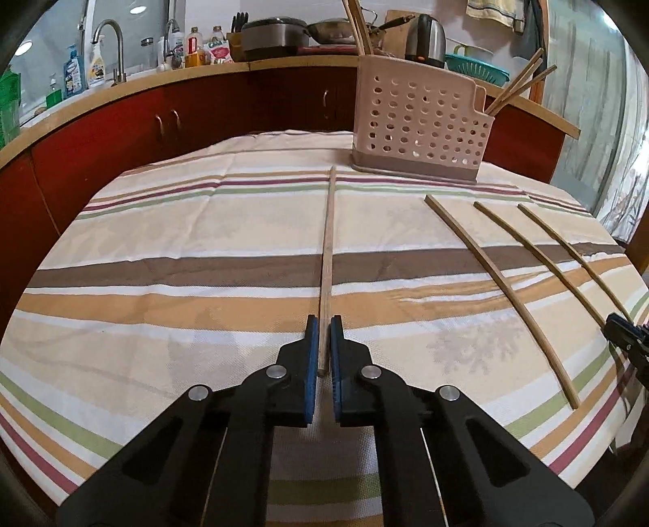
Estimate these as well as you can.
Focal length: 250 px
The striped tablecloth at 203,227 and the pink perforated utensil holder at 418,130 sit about 10.1 inches from each other.
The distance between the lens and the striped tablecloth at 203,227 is 7.7 inches.
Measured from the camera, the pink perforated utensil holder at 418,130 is 9.9 inches away.
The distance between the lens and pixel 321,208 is 8.6 inches.
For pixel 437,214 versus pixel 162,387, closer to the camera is pixel 162,387.
